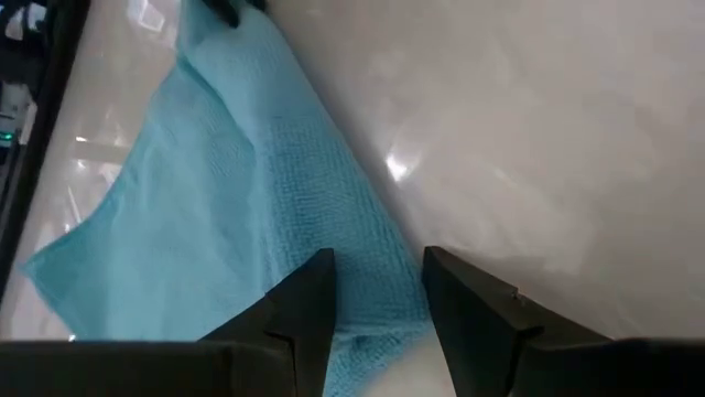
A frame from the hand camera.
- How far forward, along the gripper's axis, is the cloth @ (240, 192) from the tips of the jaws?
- 47 mm
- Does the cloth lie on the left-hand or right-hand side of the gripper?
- Left
